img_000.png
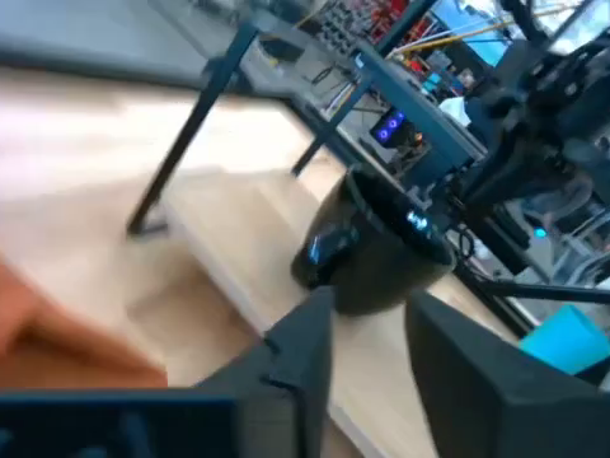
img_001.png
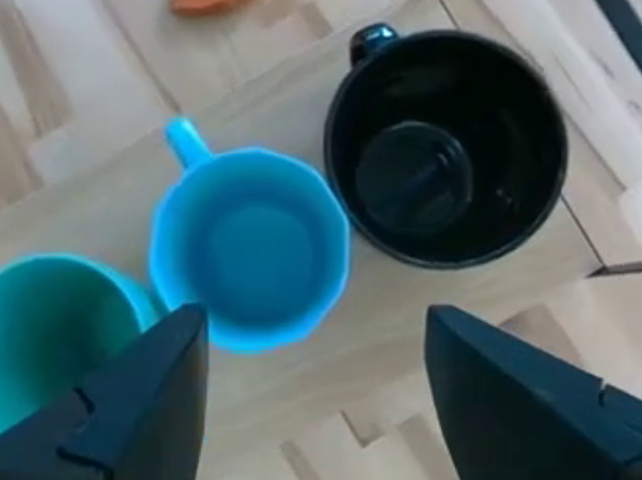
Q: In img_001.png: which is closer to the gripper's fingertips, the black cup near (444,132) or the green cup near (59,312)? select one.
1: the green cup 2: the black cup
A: 1: the green cup
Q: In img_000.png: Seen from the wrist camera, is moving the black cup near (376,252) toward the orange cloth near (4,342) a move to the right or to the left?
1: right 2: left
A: 2: left
